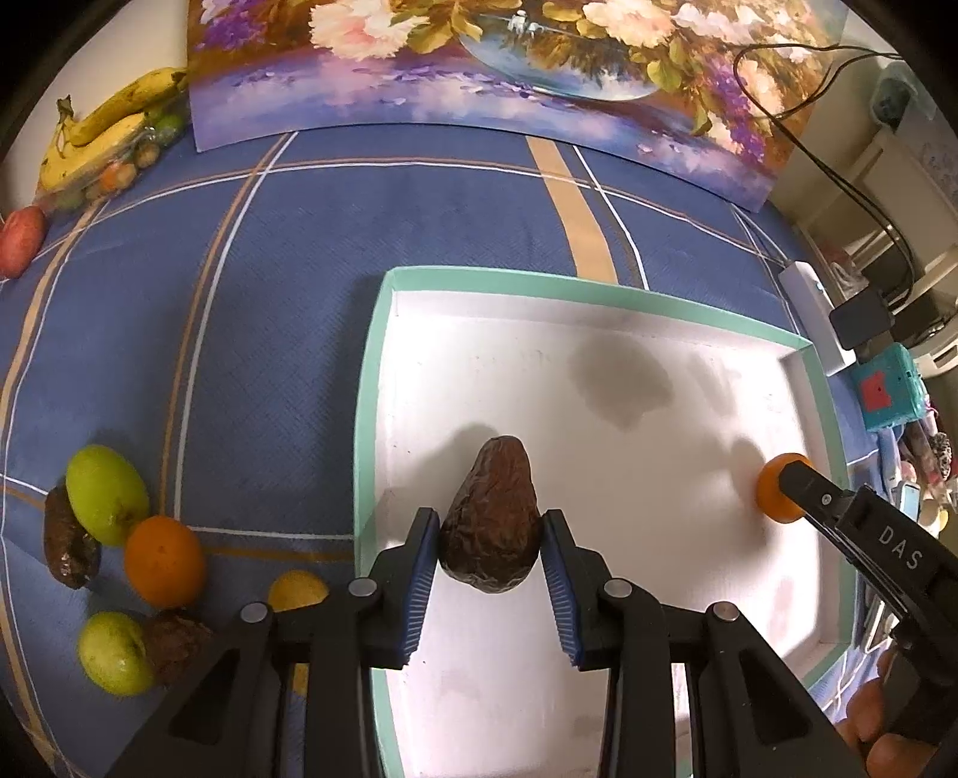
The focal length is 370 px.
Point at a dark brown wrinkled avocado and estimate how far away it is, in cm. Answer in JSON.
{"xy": [488, 527], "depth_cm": 11.1}
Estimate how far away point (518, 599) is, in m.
0.129
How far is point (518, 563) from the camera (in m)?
0.108
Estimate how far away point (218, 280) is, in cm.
14.4
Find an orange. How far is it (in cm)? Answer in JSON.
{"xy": [770, 488], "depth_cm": 15.2}
